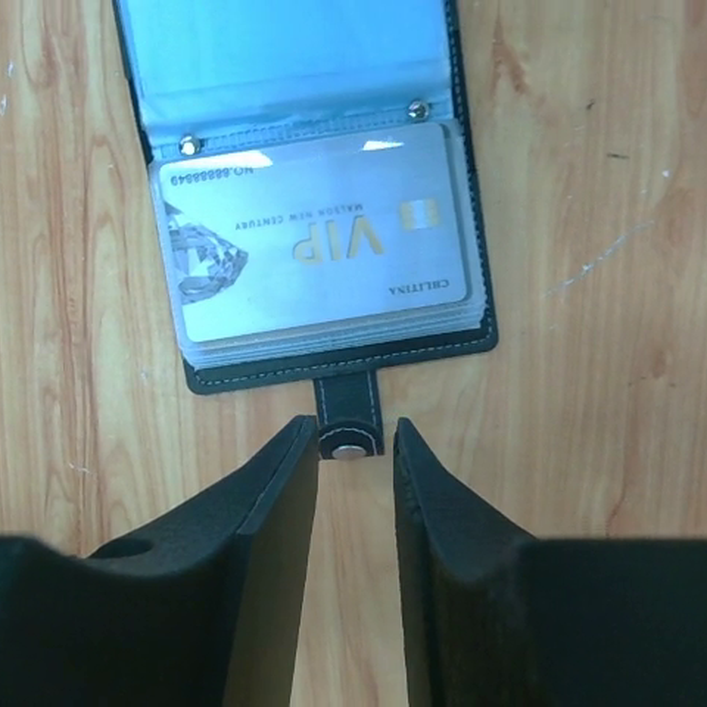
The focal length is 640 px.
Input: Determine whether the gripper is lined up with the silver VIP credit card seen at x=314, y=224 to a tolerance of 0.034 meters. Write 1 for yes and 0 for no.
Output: 1
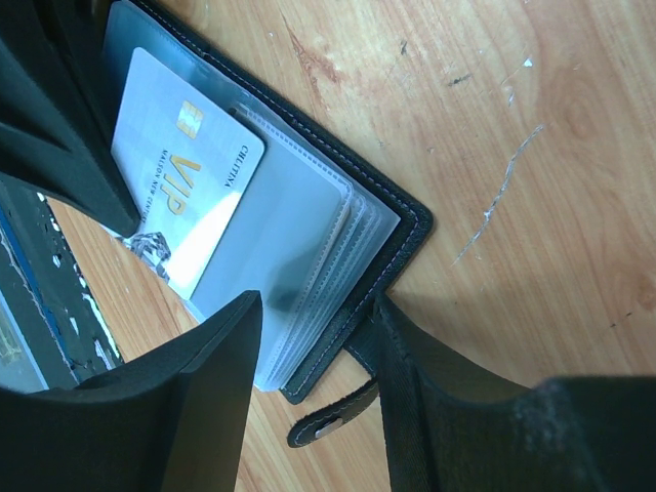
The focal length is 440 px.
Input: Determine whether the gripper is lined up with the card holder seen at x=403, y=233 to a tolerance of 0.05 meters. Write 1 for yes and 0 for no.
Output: 1
